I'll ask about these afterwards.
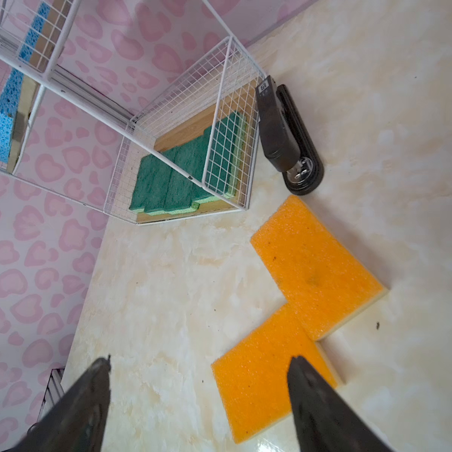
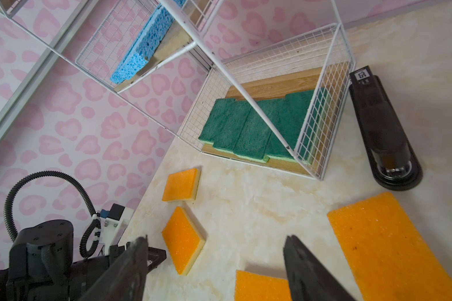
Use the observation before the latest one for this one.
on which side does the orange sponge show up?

Right.

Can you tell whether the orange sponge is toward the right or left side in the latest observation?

Right.

